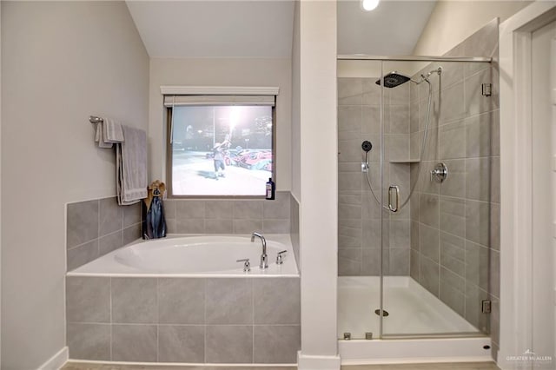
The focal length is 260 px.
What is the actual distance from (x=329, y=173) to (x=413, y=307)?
4.32ft

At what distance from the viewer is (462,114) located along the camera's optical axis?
1772mm

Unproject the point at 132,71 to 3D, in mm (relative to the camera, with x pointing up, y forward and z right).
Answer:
(1046, 2408, -1343)

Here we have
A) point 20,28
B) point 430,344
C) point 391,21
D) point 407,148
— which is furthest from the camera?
point 391,21

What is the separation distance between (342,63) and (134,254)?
7.25ft

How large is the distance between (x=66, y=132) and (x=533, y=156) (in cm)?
281

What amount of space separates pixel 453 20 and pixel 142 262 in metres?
3.21

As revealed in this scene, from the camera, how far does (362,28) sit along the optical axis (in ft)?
8.16

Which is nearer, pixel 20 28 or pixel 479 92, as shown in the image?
pixel 20 28

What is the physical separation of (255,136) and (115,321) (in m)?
2.00

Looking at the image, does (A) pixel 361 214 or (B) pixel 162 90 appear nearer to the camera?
(A) pixel 361 214

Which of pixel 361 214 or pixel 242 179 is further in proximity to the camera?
pixel 242 179

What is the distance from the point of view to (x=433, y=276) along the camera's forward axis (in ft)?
6.64

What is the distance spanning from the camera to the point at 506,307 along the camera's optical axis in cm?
154

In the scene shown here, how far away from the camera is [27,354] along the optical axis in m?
1.39

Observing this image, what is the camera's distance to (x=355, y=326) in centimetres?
175

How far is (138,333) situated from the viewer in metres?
1.60

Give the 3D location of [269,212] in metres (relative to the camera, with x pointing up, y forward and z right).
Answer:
(-0.29, 2.74, -0.09)

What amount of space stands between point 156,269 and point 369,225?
6.03 ft

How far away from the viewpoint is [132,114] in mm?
2416

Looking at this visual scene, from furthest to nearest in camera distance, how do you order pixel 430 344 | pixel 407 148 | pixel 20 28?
pixel 407 148
pixel 430 344
pixel 20 28

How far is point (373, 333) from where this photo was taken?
5.52 ft

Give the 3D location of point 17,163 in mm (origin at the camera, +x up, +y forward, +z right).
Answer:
(111, 1355, -1352)
